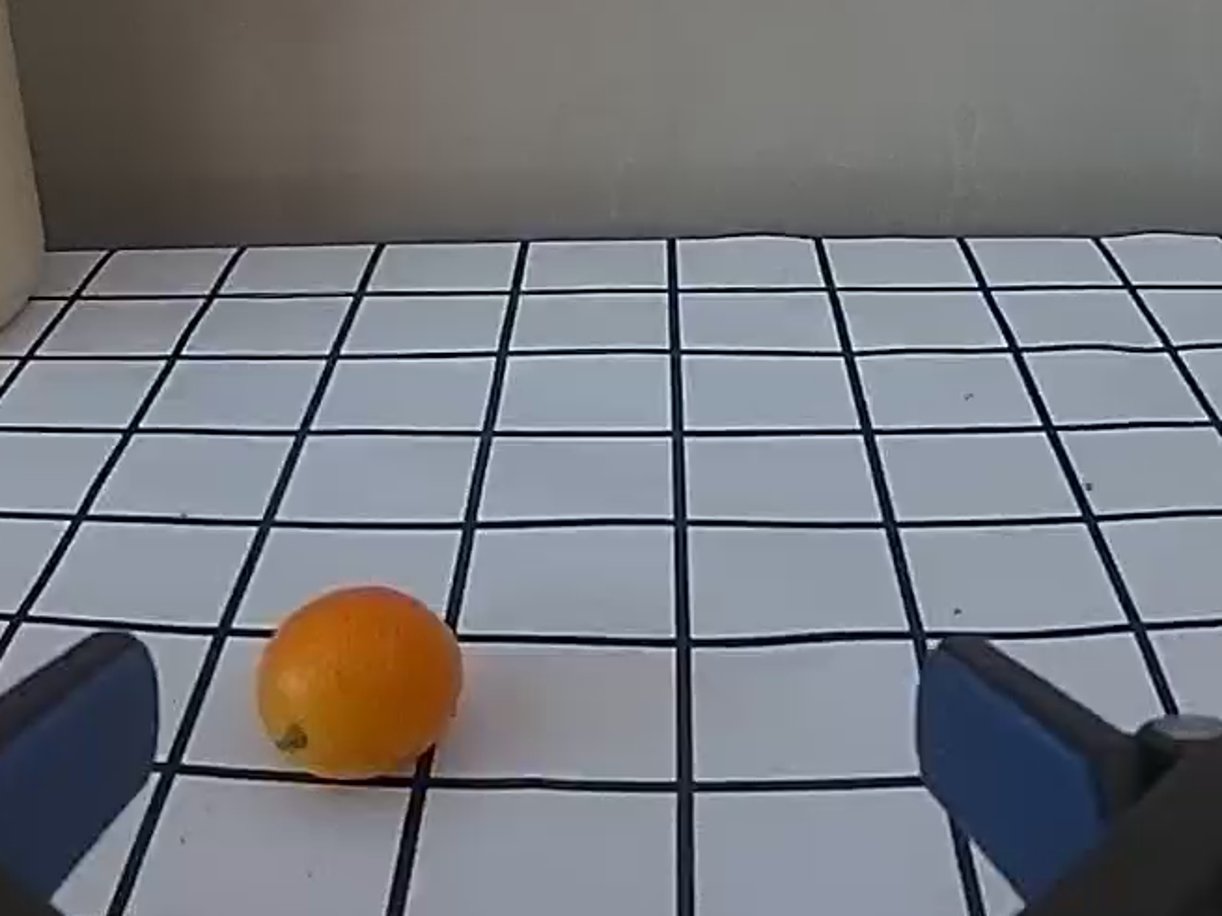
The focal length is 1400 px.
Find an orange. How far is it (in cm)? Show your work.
Position in the image: (364, 670)
Endpoints: (258, 682), (459, 682)
Size in pixels = 459 - 258 = 201 px
True size: about 3.5 cm
Depth = focal length * true size / size in pixels = 1400 * 3.5 / 201 = 24.4 cm
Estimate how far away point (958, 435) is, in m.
0.334
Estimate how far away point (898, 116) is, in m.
0.450
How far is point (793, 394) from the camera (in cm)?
35.6
